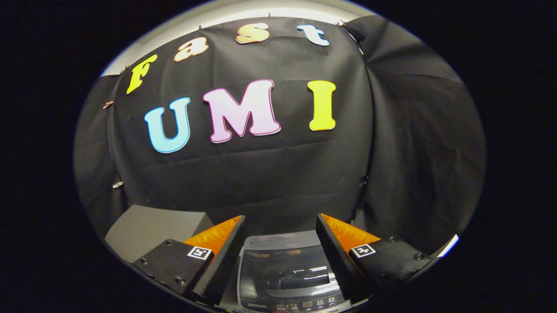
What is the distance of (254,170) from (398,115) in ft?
3.036

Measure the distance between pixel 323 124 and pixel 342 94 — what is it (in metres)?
0.261

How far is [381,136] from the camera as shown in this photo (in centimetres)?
74.9

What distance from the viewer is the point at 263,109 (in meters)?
0.667

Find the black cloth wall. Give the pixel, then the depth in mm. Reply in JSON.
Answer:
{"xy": [269, 174], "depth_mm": 788}

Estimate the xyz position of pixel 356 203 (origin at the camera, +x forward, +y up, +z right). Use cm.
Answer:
(100.6, -38.3, 61.0)

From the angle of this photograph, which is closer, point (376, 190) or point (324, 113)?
point (324, 113)

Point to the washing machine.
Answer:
(287, 274)

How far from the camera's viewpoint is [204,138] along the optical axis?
65.8cm

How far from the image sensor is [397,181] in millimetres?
661

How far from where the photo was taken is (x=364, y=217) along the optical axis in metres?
0.961

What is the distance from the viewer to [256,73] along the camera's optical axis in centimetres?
59.3

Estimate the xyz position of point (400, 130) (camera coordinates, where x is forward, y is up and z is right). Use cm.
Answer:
(59.6, 21.5, 69.0)

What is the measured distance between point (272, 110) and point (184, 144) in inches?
20.27

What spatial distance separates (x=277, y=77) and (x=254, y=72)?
0.123 meters

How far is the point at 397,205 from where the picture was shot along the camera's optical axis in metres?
0.651

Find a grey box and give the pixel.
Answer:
(152, 228)

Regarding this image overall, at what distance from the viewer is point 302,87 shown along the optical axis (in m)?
0.661

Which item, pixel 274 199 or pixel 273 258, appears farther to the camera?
pixel 274 199

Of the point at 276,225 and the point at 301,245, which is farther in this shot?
the point at 276,225
